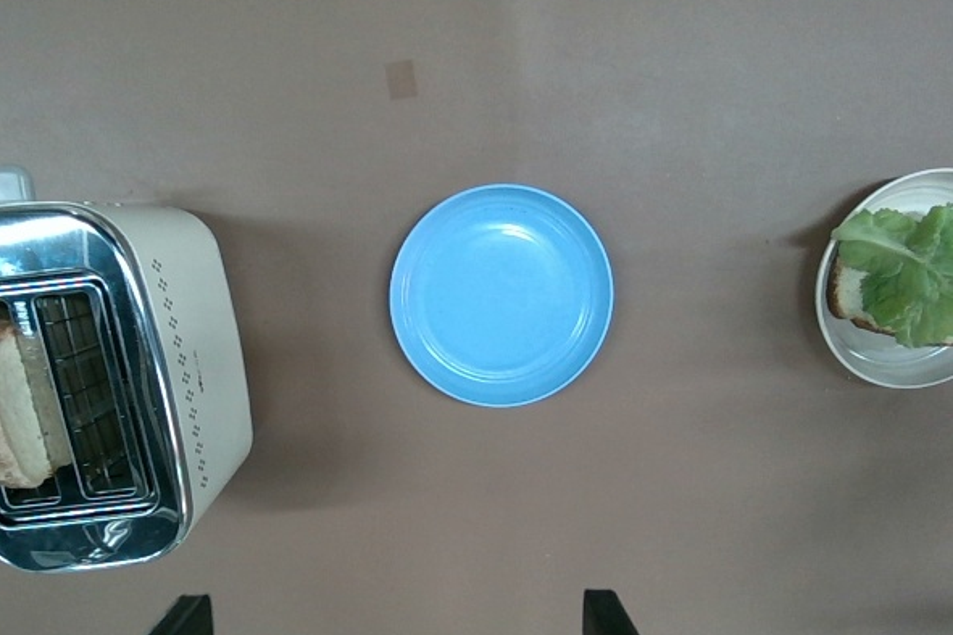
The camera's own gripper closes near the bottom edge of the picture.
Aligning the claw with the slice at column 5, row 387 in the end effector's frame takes 25.3 centimetres to the left and 3.3 centimetres up.
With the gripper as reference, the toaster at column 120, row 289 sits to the left.
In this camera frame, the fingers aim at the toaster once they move up.
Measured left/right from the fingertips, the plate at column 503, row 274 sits 6.5 centimetres to the right.
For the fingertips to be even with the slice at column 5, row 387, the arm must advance 21.2 centimetres.
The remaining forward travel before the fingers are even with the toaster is 23.2 centimetres.
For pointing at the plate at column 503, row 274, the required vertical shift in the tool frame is up.
